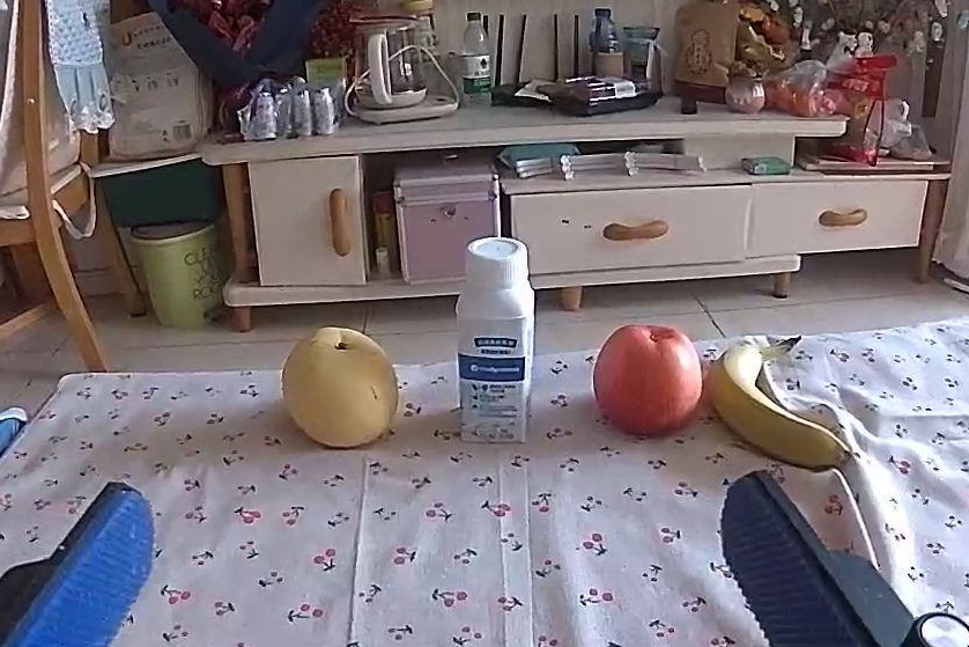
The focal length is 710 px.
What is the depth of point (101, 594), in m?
0.09
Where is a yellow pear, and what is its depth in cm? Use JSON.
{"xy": [338, 388], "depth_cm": 45.9}
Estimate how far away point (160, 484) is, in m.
0.45
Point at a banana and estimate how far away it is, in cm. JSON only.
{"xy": [759, 418], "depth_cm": 43.5}
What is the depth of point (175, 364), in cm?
150.5
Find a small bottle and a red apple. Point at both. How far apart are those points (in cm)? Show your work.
Small bottle: pixel (496, 344), depth ~ 44.9 cm
Red apple: pixel (646, 379), depth ~ 45.2 cm
Offset in the image plane ~ 10.4 cm
Depth offset = 45.2 - 44.9 = 0.3 cm
Total distance = sqrt(offset in the image plane**2 + depth offset**2) = sqrt(10.4**2 + 0.3**2) = 10.4 cm
